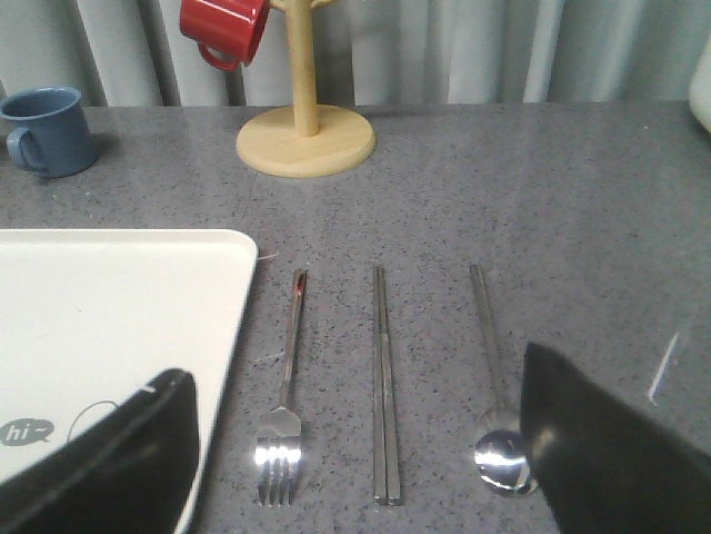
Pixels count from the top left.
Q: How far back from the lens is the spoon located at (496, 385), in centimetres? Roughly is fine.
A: 34 cm
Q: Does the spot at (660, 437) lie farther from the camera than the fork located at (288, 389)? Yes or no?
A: No
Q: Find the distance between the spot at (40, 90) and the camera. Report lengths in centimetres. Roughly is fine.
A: 56 cm
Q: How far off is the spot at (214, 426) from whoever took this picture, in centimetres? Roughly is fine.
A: 31 cm
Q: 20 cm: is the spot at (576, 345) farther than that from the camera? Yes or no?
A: Yes
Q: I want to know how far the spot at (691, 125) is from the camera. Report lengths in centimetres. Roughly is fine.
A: 61 cm
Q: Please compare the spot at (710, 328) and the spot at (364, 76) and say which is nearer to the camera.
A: The spot at (710, 328)
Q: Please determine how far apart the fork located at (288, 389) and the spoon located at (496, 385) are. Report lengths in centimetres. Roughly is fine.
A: 13 cm
